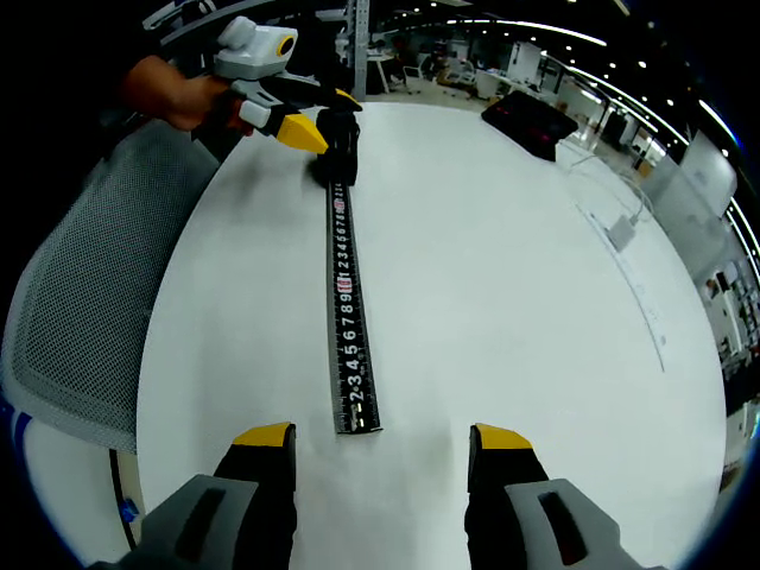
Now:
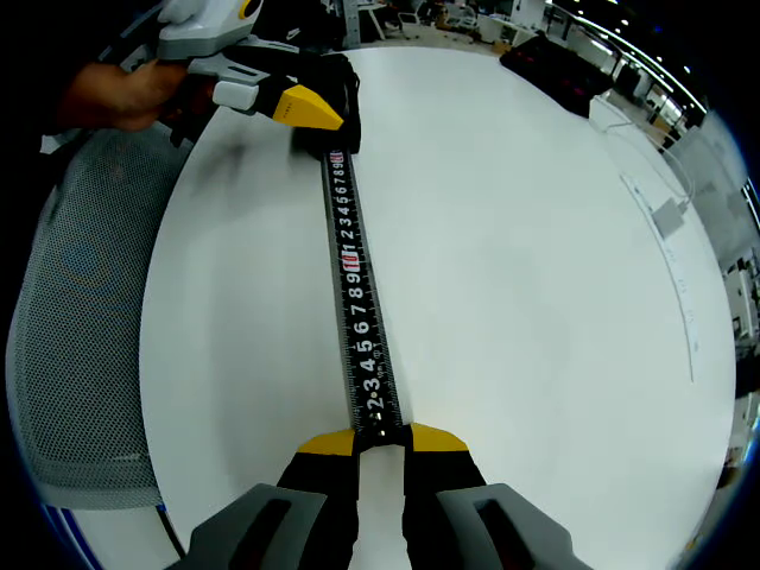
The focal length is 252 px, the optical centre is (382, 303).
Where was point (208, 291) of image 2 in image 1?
[226, 268]
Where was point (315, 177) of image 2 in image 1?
[320, 202]
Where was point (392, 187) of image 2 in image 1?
[378, 209]
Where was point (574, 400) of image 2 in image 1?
[528, 371]
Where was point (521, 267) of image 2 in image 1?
[474, 267]
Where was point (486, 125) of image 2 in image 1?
[457, 169]
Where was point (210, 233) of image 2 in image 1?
[233, 229]
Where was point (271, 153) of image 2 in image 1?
[288, 177]
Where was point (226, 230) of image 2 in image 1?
[247, 228]
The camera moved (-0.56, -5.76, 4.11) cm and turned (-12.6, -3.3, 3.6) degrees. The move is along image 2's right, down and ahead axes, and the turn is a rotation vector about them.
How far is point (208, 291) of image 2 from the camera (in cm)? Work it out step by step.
Same point in image 1: (226, 268)
Lens distortion: too large to triangulate
Depth ≈ 15.4 cm
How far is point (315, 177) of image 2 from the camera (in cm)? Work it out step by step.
Same point in image 1: (320, 202)
Lens distortion: too large to triangulate
Depth ≈ 18.1 cm
